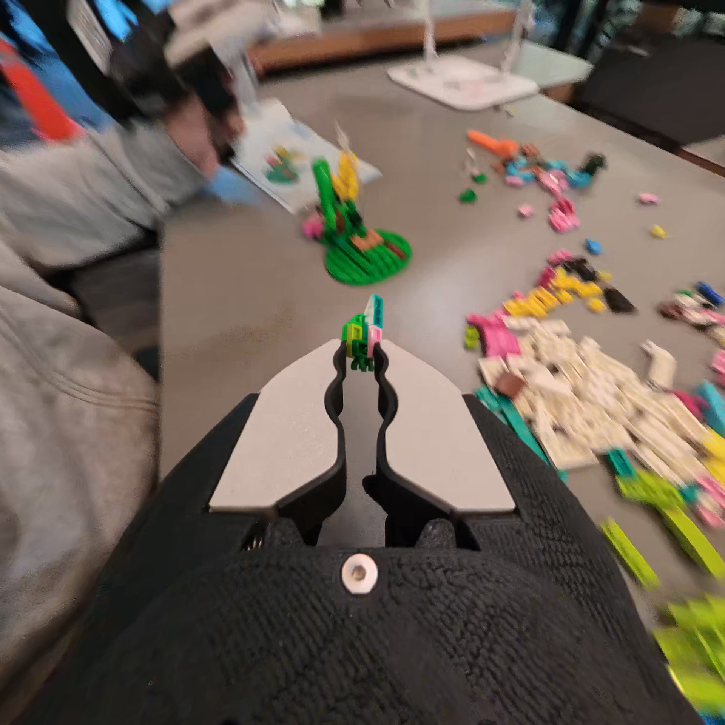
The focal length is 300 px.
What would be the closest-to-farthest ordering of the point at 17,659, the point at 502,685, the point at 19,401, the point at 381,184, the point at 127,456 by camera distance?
the point at 502,685
the point at 17,659
the point at 19,401
the point at 127,456
the point at 381,184

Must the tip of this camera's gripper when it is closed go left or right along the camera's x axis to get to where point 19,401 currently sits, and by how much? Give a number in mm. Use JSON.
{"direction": "left", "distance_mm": 193}

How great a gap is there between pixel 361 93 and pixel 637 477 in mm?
645

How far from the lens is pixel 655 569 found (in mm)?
140

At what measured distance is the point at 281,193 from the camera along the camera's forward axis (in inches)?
13.58

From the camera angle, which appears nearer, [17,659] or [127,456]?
[17,659]

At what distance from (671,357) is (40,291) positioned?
0.447 meters

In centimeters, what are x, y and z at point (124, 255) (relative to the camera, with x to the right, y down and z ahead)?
(-28.2, -12.6, 36.1)

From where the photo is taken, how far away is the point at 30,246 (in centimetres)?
30.5

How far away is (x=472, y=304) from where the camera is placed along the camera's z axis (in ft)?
0.785

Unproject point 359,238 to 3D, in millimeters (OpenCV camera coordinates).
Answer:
(-3, -110, 269)

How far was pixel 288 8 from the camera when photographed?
0.734 metres

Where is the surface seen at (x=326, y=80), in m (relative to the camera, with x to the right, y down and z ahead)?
(-0.067, -0.521, 0.563)

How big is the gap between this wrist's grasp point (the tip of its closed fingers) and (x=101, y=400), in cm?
23.4

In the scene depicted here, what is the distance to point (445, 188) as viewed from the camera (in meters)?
0.338

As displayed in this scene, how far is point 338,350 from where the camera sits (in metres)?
0.118

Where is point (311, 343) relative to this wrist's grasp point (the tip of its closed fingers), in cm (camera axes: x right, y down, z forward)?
(-3.7, -0.6, 8.1)

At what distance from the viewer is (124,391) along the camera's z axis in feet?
0.872

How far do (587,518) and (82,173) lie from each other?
1.487 feet

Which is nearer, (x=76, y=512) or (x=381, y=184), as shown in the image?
(x=76, y=512)

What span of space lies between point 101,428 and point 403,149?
44.3cm

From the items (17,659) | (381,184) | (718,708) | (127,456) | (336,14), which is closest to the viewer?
(718,708)

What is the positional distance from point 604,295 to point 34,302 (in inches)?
16.15

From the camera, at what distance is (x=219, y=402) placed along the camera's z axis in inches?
7.91

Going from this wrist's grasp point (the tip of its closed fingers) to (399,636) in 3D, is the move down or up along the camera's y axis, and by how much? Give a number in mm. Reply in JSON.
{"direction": "down", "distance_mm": 47}

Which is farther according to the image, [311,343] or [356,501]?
[311,343]

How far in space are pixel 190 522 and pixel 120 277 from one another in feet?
5.761
